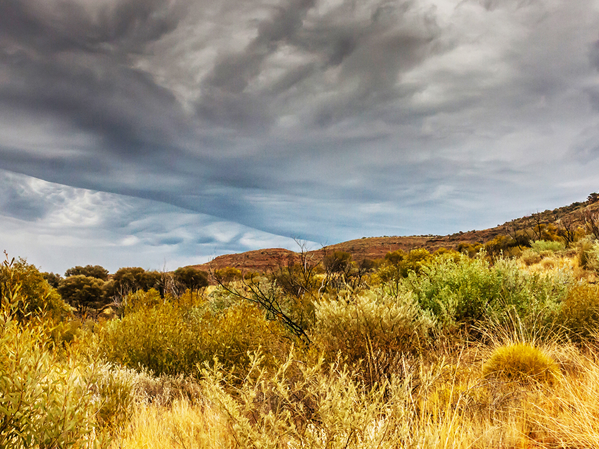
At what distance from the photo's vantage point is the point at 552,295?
7.00 m

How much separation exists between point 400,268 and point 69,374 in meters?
14.1

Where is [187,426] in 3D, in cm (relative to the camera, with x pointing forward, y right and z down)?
(359, -101, 184)

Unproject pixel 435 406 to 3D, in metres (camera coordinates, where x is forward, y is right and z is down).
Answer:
(3.29, 1.16, 1.56)

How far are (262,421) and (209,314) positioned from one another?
440 cm

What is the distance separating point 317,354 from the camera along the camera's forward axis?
461 cm

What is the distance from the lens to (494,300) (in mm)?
6710

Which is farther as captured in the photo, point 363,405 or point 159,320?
point 159,320

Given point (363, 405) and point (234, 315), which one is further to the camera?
point (234, 315)

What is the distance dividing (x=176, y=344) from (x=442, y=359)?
3.83 metres

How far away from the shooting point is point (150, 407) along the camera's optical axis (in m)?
4.34

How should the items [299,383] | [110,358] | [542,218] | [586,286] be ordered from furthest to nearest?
[542,218] → [586,286] → [110,358] → [299,383]

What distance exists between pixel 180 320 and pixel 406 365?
390 centimetres

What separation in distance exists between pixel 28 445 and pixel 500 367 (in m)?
4.53

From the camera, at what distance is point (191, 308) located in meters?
8.88

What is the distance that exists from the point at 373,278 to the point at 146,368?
989 centimetres

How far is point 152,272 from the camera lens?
34.4m

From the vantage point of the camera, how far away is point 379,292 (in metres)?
6.79

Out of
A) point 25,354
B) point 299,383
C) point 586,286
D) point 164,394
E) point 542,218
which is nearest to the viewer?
point 25,354

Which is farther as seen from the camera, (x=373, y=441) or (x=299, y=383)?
(x=299, y=383)

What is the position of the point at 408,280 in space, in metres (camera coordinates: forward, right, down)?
(8.36, 2.35, 1.21)

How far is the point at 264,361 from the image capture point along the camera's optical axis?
5.51 m

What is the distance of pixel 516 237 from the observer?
85.8 feet
